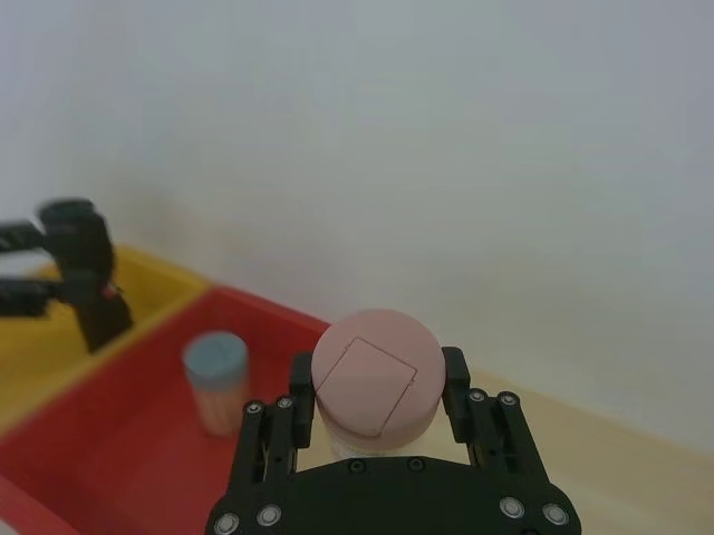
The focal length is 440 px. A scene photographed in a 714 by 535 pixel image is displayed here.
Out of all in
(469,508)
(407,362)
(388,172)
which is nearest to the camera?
(469,508)

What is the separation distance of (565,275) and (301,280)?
0.234 metres

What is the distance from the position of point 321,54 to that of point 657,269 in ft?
0.899

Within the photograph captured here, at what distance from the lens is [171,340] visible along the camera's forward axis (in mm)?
411

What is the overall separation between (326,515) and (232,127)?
35.2cm

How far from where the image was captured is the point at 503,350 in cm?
36.7

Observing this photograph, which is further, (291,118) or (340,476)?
(291,118)

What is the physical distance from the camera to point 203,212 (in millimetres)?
448

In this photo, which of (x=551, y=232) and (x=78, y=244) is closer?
(x=551, y=232)

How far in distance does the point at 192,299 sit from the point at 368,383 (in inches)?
13.60

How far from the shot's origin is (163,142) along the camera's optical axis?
0.429 metres

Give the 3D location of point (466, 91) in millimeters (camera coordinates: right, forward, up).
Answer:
(72, 288, 115)

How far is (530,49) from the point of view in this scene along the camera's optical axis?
0.858 feet

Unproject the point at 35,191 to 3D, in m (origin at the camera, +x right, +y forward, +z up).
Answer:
(-0.423, 0.571, 0.099)

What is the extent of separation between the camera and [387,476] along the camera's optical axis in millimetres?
108

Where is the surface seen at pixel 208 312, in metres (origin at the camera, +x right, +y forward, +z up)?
(-0.153, 0.451, -0.047)

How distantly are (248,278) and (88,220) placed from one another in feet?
0.507

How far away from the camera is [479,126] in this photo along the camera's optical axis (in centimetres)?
29.4

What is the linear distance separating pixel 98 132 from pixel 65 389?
275mm

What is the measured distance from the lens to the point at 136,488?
34.6 centimetres

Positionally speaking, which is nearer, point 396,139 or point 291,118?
point 396,139

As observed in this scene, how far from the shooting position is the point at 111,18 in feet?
1.277

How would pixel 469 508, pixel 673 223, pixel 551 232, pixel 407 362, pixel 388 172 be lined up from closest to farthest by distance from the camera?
pixel 469 508, pixel 407 362, pixel 673 223, pixel 551 232, pixel 388 172
